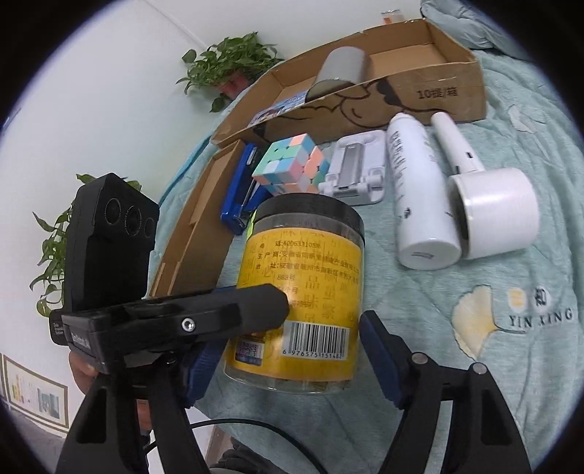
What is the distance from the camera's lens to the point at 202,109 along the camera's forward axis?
871 millimetres

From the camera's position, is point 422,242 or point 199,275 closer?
point 422,242

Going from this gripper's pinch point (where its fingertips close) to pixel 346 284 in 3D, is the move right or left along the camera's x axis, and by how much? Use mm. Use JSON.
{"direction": "right", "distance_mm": 25}

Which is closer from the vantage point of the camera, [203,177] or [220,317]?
[220,317]

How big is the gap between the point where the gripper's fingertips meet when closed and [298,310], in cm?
3.2

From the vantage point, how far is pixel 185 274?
0.242 meters

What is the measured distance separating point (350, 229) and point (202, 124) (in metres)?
1.087

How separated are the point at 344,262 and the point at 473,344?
0.104 m

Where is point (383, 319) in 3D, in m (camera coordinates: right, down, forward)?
(0.064, 0.050, 0.146)

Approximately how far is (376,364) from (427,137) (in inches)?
7.77

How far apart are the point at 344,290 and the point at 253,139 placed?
0.301m

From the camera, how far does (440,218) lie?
0.387 ft

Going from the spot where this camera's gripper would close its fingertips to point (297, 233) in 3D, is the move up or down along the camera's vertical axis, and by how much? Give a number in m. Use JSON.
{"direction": "up", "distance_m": 0.045}

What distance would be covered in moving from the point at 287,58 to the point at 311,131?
91.6 centimetres

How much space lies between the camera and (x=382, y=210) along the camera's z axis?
0.629 feet

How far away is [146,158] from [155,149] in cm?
5.6

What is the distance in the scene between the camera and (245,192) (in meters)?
0.289

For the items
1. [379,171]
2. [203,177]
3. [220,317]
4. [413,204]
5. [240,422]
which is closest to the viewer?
[220,317]

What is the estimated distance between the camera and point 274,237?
0.116 m

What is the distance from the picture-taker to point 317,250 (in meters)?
0.110

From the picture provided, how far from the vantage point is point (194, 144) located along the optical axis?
2.912 feet

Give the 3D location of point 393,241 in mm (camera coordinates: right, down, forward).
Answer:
(81, -7, 171)

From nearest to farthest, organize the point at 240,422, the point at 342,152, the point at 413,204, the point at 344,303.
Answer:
the point at 344,303 < the point at 413,204 < the point at 240,422 < the point at 342,152

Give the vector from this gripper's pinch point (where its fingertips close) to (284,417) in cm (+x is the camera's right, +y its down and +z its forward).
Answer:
(-0.9, 9.8, 1.4)

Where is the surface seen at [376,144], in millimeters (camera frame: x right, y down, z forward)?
(92, -118, 218)

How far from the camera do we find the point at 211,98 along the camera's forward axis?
89.3 cm

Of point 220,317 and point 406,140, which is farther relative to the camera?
point 406,140
